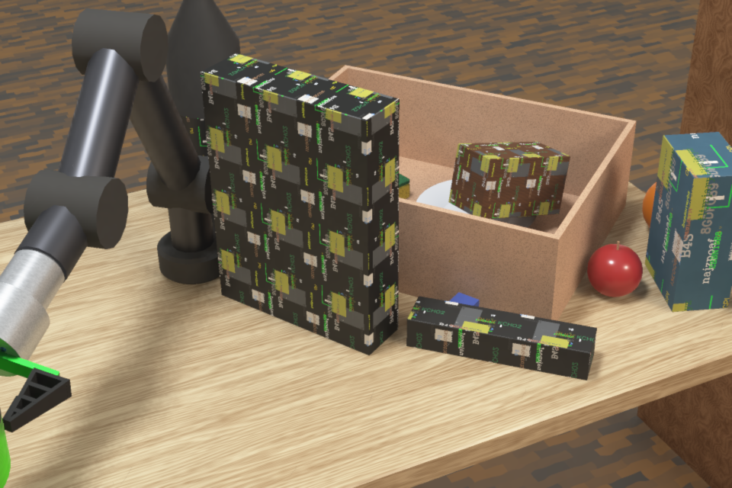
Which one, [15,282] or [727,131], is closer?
[15,282]

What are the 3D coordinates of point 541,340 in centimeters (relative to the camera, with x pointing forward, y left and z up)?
(117.3, -18.0, -9.9)

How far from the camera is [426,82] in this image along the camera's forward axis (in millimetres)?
1506

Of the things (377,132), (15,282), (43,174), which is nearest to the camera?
(15,282)

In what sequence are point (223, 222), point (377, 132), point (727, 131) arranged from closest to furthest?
point (377, 132) → point (223, 222) → point (727, 131)

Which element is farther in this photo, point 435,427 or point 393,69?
point 393,69

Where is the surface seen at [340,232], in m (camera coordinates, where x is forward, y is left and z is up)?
(1.152, 0.026, 0.011)

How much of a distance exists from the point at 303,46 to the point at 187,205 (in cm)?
263.1

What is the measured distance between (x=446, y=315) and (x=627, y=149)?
0.351 metres

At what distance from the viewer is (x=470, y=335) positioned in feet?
3.908

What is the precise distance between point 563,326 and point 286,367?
11.46 inches

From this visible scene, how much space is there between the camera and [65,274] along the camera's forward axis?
0.980m

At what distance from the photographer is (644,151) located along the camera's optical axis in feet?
10.460

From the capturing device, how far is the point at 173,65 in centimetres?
132.0

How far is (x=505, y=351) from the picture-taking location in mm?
1188

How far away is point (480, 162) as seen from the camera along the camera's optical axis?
1332 millimetres

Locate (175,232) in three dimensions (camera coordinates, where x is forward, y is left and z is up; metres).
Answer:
(1.314, 0.218, 0.013)

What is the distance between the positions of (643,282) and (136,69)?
2.055 ft

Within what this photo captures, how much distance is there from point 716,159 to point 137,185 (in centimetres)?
208.8

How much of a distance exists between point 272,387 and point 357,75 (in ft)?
1.759

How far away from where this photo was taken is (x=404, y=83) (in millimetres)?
1520

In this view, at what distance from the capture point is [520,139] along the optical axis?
1.483 meters
